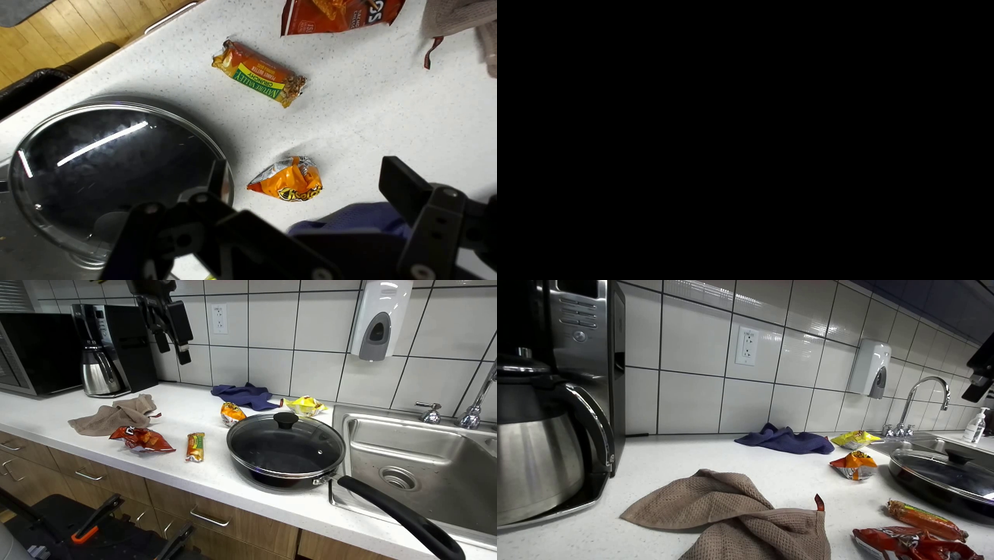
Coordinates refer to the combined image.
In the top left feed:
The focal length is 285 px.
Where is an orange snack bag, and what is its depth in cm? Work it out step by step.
Location: (297, 180)
Edge pixels: (260, 193), (318, 171)
Size in the image = sqrt((318 - 260)**2 + (193 - 171)**2) = 62 px
Actual size ~ 9.4 cm
Distance from the camera = focal length * actual size / size in the image = 285 * 9.4 / 62 = 43.2 cm
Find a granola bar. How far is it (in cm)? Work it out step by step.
Location: (258, 73)
Edge pixels: (220, 53), (299, 95)
Size in the image = sqrt((299 - 220)**2 + (95 - 53)**2) = 89 px
Actual size ~ 11.6 cm
Distance from the camera = focal length * actual size / size in the image = 285 * 11.6 / 89 = 37.1 cm
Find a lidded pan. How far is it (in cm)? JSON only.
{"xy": [117, 167], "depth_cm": 40.4}
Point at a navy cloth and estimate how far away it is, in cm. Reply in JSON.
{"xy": [361, 215], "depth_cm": 53.4}
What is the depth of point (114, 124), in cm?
36.8
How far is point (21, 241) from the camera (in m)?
0.62
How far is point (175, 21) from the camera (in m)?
0.34
